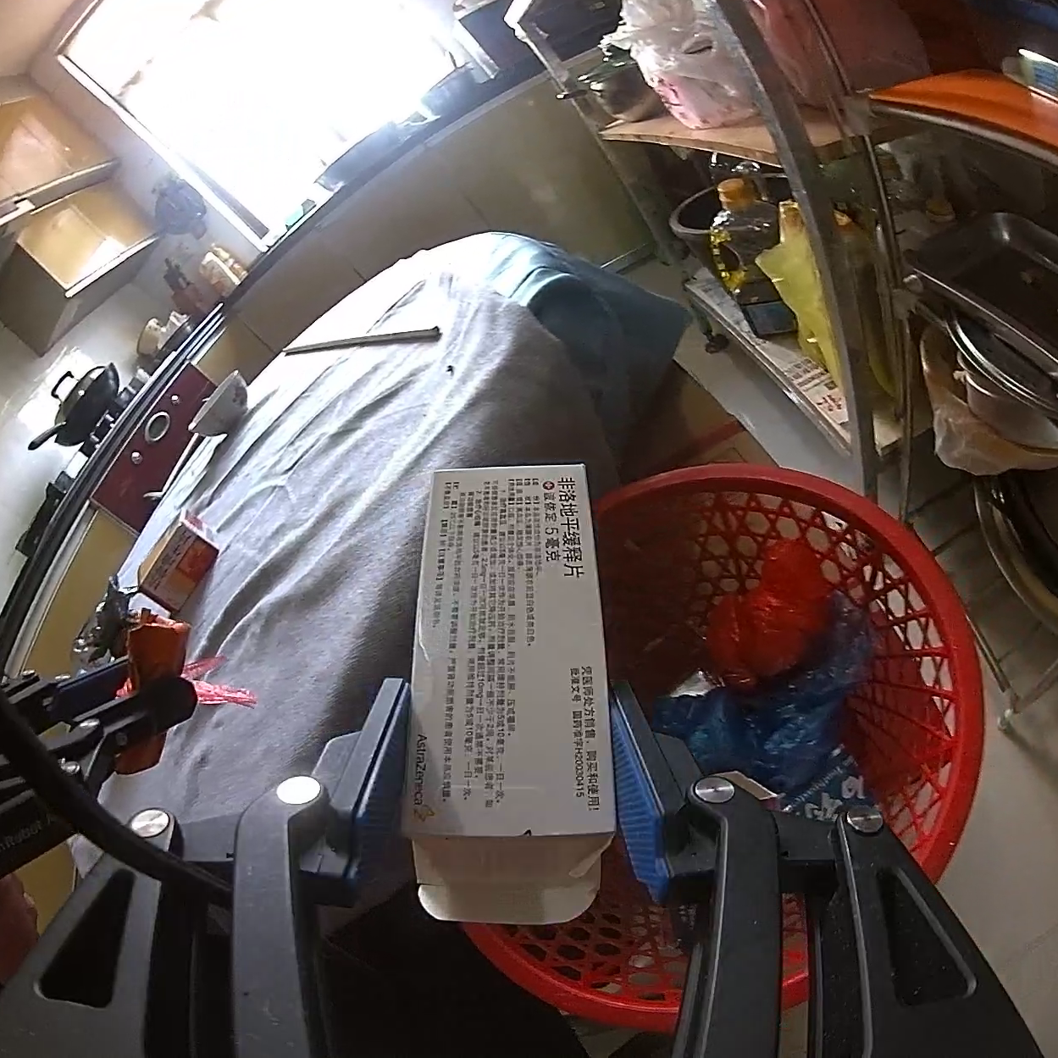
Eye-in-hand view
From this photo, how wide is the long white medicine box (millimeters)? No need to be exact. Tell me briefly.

Somewhere near 42 millimeters.

